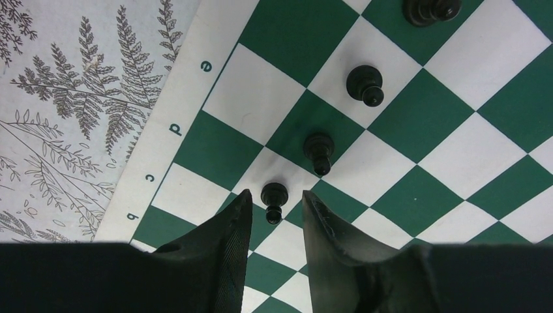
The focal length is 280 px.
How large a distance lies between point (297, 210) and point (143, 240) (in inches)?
4.22

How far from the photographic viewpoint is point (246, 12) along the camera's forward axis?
0.115 m

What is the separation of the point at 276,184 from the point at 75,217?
135mm

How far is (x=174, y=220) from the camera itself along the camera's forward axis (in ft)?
0.587

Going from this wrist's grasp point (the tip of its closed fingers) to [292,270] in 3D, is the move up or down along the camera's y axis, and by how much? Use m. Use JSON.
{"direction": "down", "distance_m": 0.062}

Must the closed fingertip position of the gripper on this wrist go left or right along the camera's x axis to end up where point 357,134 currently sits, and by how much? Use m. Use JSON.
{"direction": "right", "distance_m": 0.041}

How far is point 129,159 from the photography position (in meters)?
0.155

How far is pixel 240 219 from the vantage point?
0.330 feet

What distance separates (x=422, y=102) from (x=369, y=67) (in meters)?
0.034

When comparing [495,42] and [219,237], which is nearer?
[219,237]

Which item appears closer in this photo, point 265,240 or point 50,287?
point 50,287

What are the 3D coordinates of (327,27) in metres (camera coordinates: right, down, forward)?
(0.020, -0.055, 0.117)

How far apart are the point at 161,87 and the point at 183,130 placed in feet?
0.075

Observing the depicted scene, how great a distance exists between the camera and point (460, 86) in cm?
12.8

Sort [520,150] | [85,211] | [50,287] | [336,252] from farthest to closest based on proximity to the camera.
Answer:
1. [85,211]
2. [520,150]
3. [336,252]
4. [50,287]

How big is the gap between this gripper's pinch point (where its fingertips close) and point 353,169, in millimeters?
44

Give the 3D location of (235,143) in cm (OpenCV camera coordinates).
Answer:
(-2.3, -0.9, 14.8)

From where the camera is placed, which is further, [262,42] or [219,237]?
[262,42]

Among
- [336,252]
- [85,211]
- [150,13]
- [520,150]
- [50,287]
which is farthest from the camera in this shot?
[85,211]

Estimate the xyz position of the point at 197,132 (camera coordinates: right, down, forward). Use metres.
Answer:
(-0.042, -0.014, 0.145)

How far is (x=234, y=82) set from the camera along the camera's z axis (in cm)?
13.1

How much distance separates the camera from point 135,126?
0.478ft

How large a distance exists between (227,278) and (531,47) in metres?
0.151

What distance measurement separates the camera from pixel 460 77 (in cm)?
12.6

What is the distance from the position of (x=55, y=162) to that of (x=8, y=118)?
0.098ft

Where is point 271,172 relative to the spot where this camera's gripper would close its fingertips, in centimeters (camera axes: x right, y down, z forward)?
(-0.3, -1.1, 0.8)

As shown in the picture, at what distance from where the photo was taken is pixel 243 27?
118mm
